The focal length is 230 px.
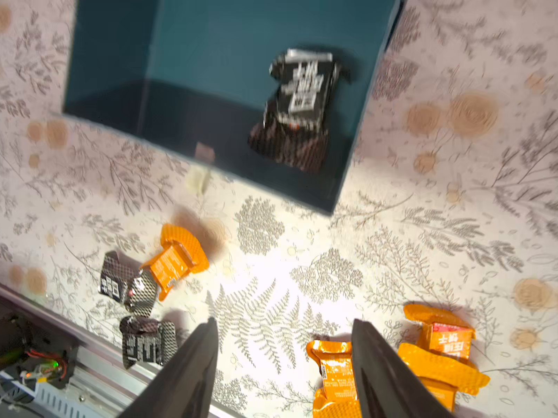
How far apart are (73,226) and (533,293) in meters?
0.530

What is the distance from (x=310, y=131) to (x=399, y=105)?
121mm

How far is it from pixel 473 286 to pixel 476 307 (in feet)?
0.061

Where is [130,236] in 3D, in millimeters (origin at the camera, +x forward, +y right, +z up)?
(309, -193, -33)

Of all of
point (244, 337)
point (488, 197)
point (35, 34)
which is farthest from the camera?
point (35, 34)

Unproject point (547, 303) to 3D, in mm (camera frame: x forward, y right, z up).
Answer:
(210, 241, -79)

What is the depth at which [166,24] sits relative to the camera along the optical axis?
20.1 centimetres

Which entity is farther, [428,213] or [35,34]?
[35,34]

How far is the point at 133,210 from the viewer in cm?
30.6

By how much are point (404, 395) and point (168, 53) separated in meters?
0.255

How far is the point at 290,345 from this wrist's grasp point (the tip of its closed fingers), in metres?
0.195

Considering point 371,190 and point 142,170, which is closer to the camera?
point 371,190

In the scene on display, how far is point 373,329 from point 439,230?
0.185 meters

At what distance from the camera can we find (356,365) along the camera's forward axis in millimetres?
91

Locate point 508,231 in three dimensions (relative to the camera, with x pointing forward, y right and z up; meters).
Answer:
(0.213, 0.210, -0.019)

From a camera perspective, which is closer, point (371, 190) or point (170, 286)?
point (371, 190)

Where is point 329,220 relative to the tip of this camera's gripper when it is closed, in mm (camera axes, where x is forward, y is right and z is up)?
(152, 51, 38)

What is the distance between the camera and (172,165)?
0.947 ft

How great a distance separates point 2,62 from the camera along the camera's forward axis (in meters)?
0.343

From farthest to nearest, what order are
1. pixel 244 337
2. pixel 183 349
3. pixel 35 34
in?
pixel 35 34 > pixel 244 337 > pixel 183 349

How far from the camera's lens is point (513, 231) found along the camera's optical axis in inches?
8.34

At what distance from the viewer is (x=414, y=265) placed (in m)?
0.232

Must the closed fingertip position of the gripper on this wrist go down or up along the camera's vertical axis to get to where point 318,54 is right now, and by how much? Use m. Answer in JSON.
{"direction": "up", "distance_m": 0.142}

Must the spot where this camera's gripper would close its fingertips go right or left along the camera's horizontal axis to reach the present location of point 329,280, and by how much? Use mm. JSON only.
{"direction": "right", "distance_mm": 52}

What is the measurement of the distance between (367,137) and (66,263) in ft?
1.393

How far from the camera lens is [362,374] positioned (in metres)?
0.086

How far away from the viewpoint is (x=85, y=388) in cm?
33.7
